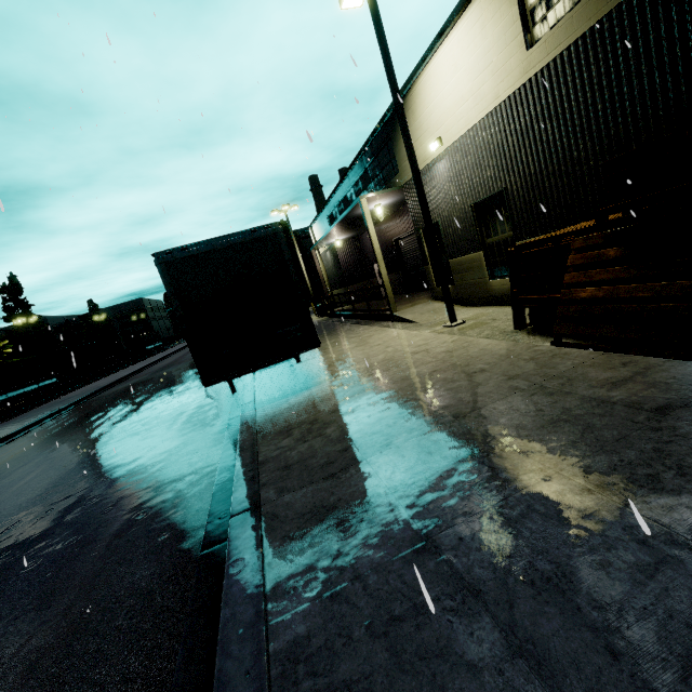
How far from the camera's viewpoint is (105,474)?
7.25 meters

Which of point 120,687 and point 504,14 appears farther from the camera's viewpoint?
point 504,14

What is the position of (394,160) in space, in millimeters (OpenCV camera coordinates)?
(2058, -7930, 14797)

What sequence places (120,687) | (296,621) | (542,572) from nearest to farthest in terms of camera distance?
(542,572) → (296,621) → (120,687)

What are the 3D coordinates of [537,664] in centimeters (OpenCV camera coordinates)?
(93, 154, 167)

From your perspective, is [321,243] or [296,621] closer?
[296,621]

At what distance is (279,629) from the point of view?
89.1 inches

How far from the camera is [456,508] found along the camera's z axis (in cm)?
283

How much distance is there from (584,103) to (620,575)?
28.4 feet

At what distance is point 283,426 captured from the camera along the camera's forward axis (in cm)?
595

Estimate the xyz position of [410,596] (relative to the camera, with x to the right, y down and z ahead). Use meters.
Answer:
(0.41, 1.60, 2.21)

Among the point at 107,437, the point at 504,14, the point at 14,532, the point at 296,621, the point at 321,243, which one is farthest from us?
the point at 321,243

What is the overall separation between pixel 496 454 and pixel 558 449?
53 centimetres

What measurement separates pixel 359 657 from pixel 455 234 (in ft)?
40.9

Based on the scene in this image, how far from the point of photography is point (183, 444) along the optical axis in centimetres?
755

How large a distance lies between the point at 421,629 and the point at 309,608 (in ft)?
2.57

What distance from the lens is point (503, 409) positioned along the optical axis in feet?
13.8

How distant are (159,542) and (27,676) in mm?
1415

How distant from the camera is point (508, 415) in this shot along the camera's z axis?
4.01 m

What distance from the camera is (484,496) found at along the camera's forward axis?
2863mm

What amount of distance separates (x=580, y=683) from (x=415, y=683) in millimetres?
749

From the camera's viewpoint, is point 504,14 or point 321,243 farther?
point 321,243

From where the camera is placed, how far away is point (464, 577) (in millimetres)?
2221
